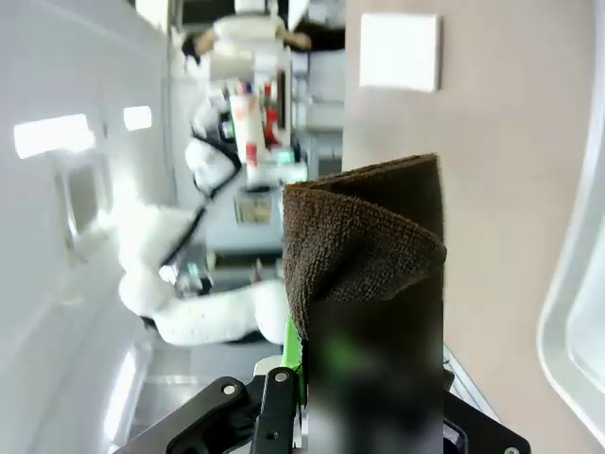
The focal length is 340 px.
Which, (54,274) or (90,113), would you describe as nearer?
(54,274)

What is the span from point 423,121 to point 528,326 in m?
0.327

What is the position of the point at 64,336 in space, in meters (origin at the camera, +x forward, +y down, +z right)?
(2.042, 0.756, -1.753)

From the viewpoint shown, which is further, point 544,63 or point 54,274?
point 54,274

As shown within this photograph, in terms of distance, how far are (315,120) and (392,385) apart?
2.852 m

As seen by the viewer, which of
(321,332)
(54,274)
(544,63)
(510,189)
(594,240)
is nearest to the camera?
(321,332)

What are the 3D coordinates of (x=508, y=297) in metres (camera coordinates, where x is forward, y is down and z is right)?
(0.315, 0.067, 0.216)

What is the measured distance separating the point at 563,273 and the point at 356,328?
0.201m

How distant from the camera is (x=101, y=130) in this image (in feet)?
9.136

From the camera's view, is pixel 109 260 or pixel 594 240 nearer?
pixel 594 240

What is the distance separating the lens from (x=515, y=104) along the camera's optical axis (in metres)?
0.282

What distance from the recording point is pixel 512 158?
0.983 ft

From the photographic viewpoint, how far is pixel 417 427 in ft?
0.287

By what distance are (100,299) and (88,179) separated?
1.076 meters

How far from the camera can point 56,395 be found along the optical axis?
176.7cm

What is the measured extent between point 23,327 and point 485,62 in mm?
2412

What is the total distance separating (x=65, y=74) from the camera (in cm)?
201.5

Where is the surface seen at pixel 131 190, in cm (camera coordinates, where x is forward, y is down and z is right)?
(363.6, -49.5, -196.8)

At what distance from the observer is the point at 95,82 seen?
255.1cm

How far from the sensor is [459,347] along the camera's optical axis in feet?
1.331

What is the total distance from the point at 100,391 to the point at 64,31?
117.00 inches

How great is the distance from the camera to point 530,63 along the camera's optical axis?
0.819 ft

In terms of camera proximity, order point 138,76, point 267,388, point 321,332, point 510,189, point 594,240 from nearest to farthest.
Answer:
point 267,388 < point 321,332 < point 594,240 < point 510,189 < point 138,76
